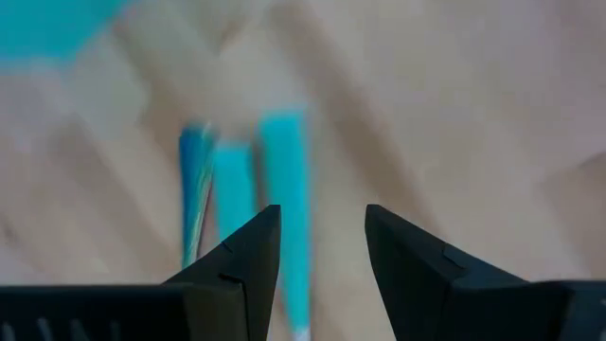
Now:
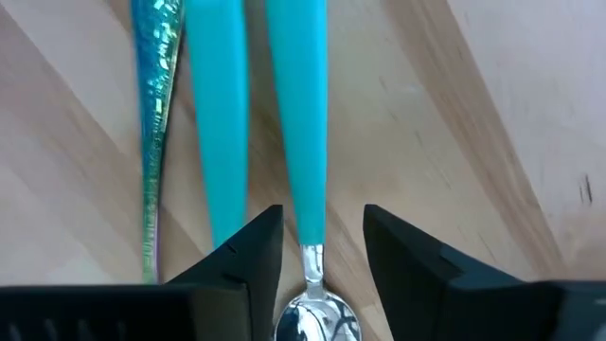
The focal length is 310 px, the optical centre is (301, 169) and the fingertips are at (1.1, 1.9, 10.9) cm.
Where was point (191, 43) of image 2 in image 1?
[217, 190]
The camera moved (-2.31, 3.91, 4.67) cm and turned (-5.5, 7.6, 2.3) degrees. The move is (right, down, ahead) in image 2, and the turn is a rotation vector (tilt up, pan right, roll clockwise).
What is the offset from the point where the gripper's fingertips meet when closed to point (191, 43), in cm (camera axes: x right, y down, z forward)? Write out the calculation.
In image 1: (217, 190)
Lens distortion: small
Without the rotation = (217, 190) rotated by (5.5, -7.6, -2.3) degrees = (172, 165)
Parallax in y = 165 − 43 = 122 px
Pixels from centre = 165 − 169 = -4 px
Depth = (focal length × move down − pixels from centre × move ahead) ÷ parallax = (310 × 3.91 − (-4) × 4.67) ÷ 122 = (1212.1 − (-18.68)) ÷ 122 = 1230.78 ÷ 122 = 10.1 cm
Right of the camera = (x − centre x) × depth ÷ focal length = (191 − 301) × 10.1 ÷ 310 = -3.6 cm
Down from the camera = (y − centre y) × depth ÷ focal length = (43 − 169) × 10.1 ÷ 310 = -4.1 cm
Offset = (right, down, depth) − fingertips = (-3.6, -4.1, 10.1) − (1.1, 1.9, 10.9) = (-4.7, -6.0, -0.8) cm
Between the fingers? no
